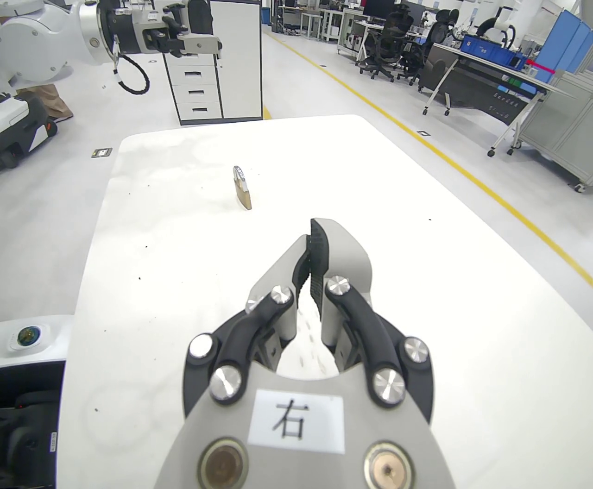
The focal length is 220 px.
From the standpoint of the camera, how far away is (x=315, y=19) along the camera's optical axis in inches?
205.23

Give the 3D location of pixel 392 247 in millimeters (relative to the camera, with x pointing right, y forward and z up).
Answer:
(134, 319, -19)

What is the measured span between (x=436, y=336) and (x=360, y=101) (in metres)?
3.481

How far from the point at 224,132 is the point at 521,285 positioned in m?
0.623

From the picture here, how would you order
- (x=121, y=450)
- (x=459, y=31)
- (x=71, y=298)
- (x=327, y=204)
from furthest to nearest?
(x=459, y=31), (x=71, y=298), (x=327, y=204), (x=121, y=450)

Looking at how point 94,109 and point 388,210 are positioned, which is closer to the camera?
point 388,210

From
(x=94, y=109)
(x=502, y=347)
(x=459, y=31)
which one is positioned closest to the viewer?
(x=502, y=347)

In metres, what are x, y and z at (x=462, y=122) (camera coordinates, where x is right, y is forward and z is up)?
(2.183, 2.880, 1.508)

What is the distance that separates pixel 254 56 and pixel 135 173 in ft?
6.579

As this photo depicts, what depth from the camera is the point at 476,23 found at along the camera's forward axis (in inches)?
119.43

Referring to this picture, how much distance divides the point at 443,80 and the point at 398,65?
8.292 feet

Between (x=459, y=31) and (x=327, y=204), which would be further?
(x=459, y=31)

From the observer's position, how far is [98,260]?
10.90 inches

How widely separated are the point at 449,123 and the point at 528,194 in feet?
4.718

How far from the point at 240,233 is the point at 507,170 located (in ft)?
9.346

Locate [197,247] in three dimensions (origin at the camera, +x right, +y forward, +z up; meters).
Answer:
(-0.141, 0.299, -0.020)

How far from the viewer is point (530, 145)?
101.80 inches

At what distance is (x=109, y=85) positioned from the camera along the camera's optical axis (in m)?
2.756

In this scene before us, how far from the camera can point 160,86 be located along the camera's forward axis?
8.880 ft

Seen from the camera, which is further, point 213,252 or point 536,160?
point 536,160

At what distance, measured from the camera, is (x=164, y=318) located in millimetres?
235

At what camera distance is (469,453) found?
0.559ft

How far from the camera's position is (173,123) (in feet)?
6.832
